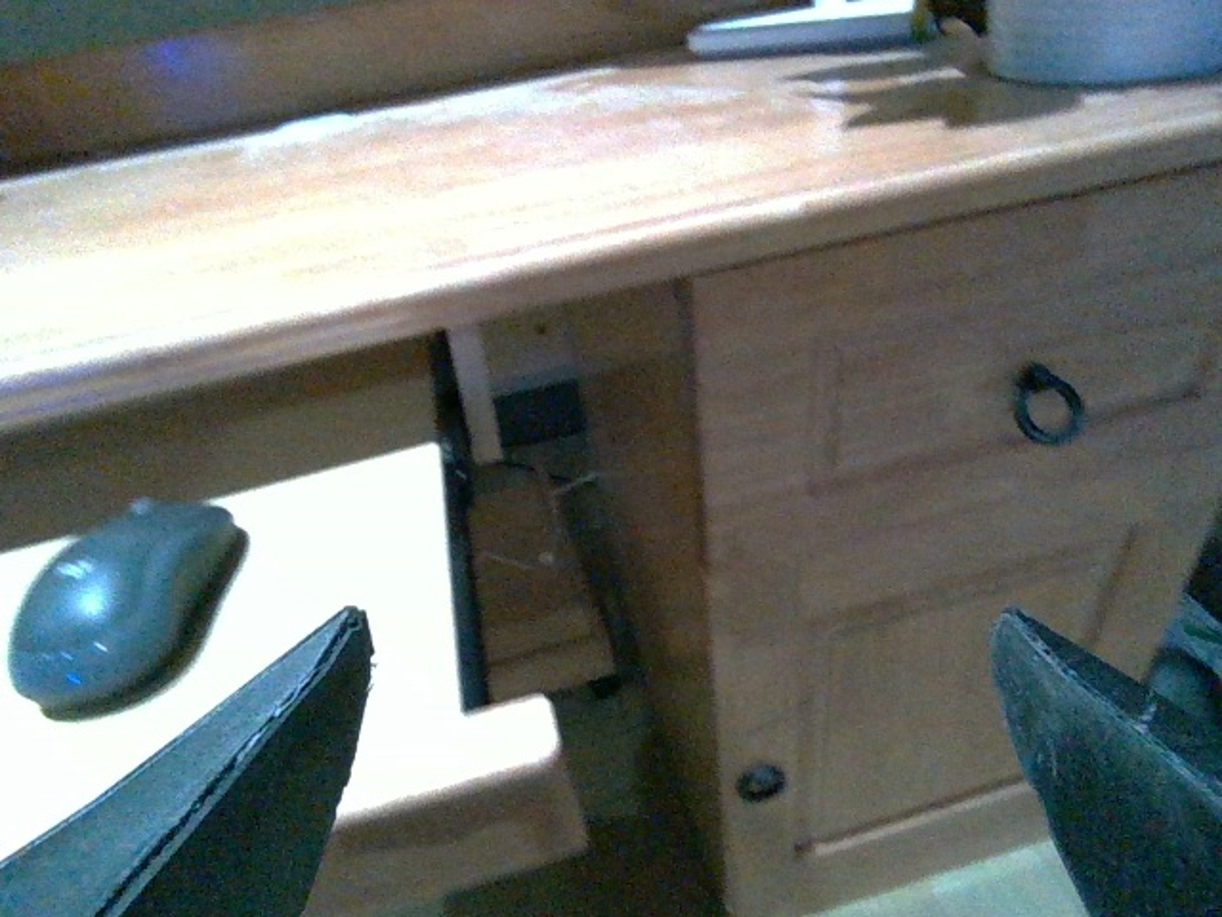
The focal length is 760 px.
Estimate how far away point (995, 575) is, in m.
0.523
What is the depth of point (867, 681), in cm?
56.2
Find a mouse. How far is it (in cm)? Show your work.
Location: (125, 602)
Endpoints: (41, 705), (189, 503)
Apparent span = sqrt((189 - 41)^2 + (705 - 503)^2) = 250 px
Real span: about 8.0 cm
Depth = focal length * real span / apparent span = 760 * 8.0 / 250 = 24.3 cm
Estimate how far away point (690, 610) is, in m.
0.539
